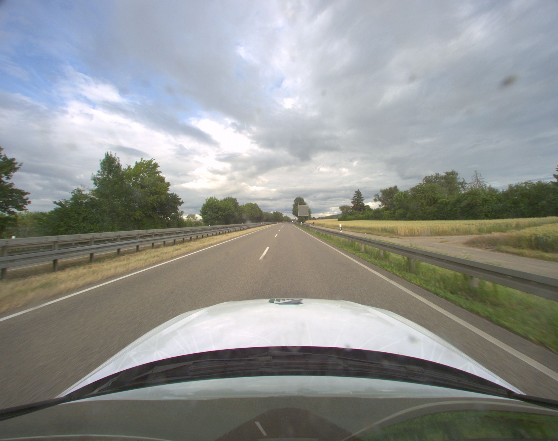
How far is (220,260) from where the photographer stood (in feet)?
26.5

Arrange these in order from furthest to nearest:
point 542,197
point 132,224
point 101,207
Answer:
point 542,197 > point 132,224 > point 101,207

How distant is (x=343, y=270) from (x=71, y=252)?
9.74m

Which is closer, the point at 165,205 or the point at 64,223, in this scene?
the point at 64,223

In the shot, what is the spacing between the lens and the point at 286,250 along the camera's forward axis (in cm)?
1038

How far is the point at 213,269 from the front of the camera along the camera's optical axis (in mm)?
6462

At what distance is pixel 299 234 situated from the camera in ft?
72.9

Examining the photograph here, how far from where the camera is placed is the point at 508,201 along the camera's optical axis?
3471 cm

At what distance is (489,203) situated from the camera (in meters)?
36.5

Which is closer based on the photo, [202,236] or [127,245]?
[127,245]

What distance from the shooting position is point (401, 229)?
25063 mm

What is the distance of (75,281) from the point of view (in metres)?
5.31

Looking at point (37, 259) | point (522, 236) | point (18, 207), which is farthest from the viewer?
point (18, 207)

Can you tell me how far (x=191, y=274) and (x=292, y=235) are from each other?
1567 centimetres

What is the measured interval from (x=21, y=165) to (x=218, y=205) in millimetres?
47637

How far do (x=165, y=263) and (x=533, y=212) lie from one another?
158ft

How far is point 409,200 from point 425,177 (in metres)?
8.70

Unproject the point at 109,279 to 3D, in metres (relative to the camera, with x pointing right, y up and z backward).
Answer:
(-4.60, -1.58, -5.55)

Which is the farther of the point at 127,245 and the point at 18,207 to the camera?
the point at 18,207

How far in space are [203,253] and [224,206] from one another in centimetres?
5557

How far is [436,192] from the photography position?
57.7 m

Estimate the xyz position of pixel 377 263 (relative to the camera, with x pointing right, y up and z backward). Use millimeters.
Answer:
(3195, -1457, -7065)

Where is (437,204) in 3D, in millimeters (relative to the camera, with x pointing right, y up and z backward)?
(40361, 3717, -54621)
